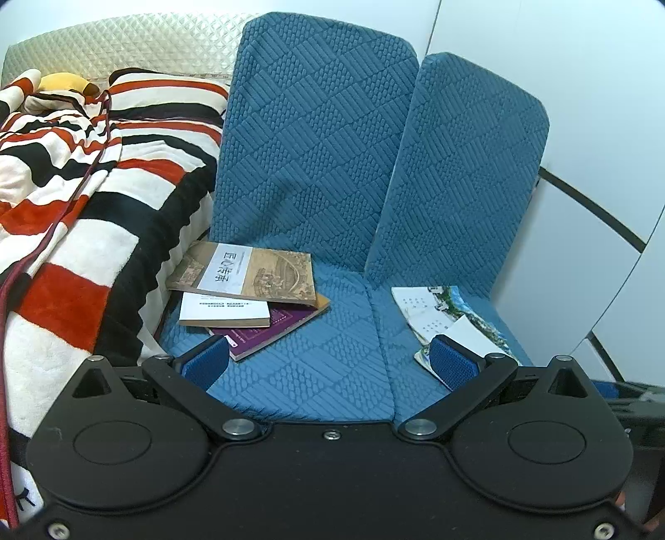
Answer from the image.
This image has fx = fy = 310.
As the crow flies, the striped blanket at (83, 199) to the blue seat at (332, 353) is 51.5cm.
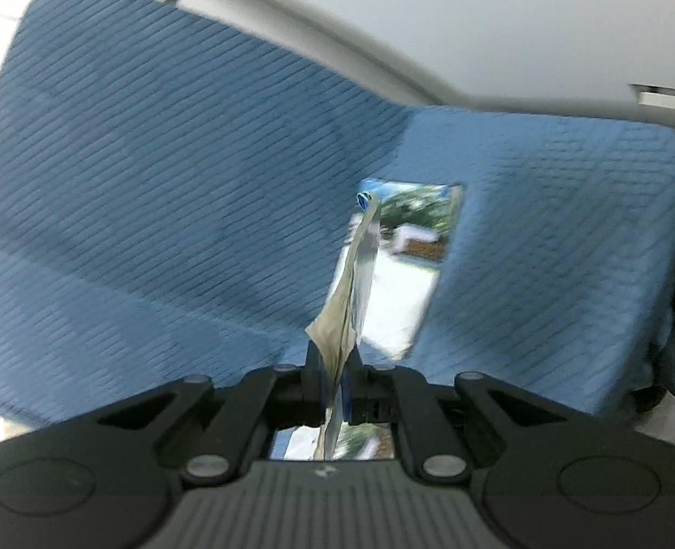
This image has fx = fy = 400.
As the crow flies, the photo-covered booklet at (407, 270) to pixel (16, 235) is 43.7cm.
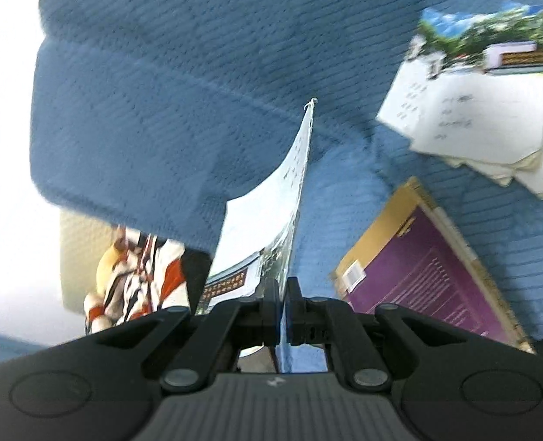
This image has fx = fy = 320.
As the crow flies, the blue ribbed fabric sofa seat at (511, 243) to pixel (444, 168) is 11.1cm.
